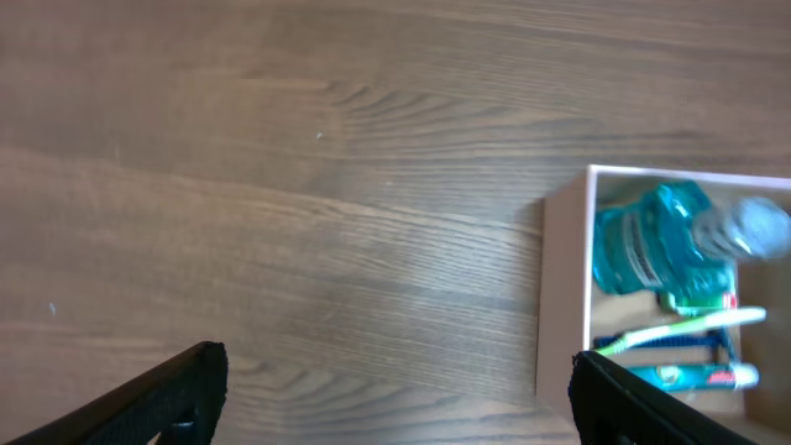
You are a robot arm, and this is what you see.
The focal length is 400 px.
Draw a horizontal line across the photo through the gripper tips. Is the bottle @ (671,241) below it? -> No.
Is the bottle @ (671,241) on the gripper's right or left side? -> Confirmed: right.
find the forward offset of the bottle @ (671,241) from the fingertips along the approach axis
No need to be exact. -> Around 15 centimeters forward.
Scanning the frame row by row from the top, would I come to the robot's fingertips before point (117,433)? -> Yes.
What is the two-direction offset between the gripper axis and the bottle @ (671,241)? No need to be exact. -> Shift 17 centimeters right and 5 centimeters down.
